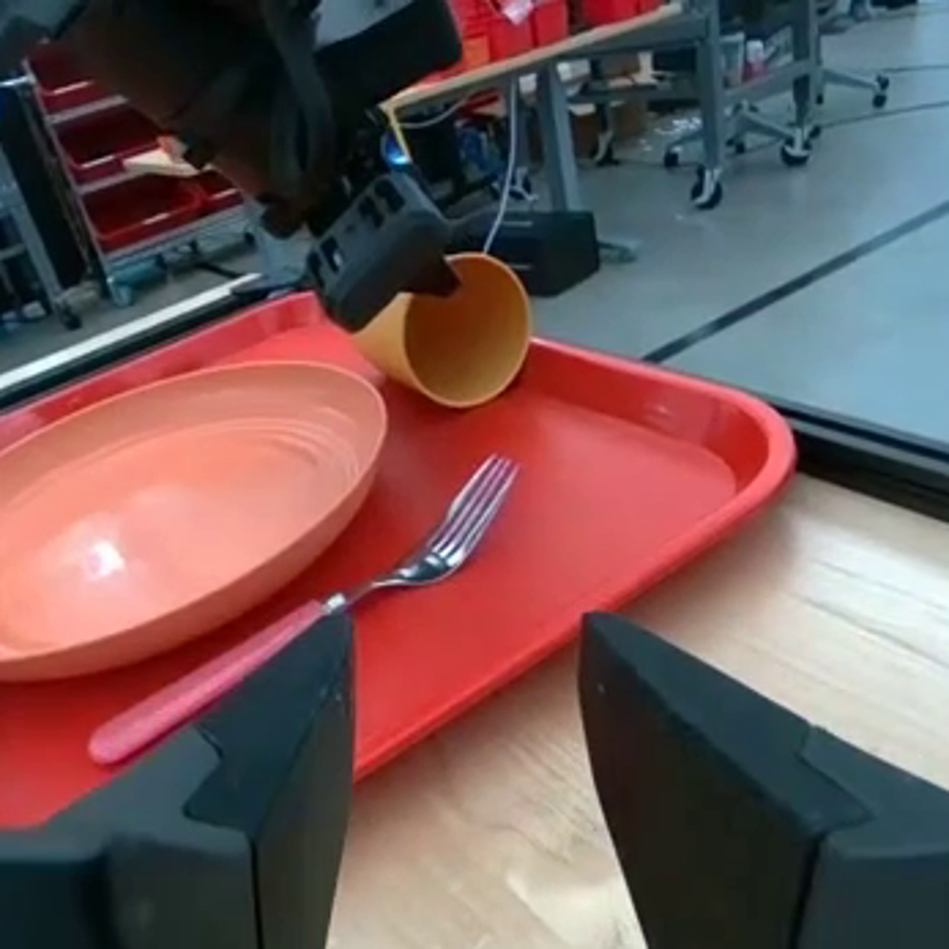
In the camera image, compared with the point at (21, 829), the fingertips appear higher.
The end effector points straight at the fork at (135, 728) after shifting 9.5 cm to the left and 12.7 cm down.
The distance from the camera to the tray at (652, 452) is 38.9 cm.
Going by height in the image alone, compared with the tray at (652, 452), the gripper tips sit lower.
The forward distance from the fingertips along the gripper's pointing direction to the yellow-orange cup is 39.1 cm.
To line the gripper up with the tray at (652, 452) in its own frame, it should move 10.9 cm to the right and 6.2 cm down.
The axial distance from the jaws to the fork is 16.2 cm.
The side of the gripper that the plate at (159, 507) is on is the left.
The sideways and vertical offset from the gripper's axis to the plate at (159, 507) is 12.4 cm to the left and 11.0 cm down.
